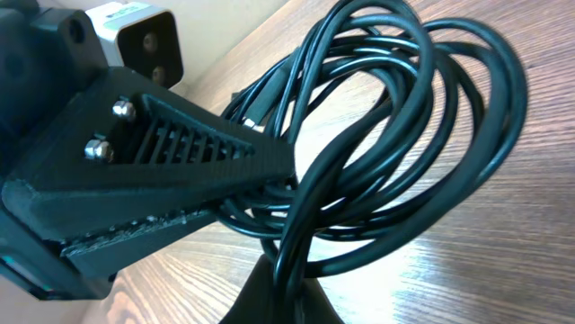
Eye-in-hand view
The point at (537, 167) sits 148 mm from the camera.
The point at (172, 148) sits 98 mm from the camera.
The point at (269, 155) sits 105 mm from the camera.
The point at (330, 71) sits 107 mm from the camera.
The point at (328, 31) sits 103 mm from the camera.
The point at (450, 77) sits 88 mm from the camera.
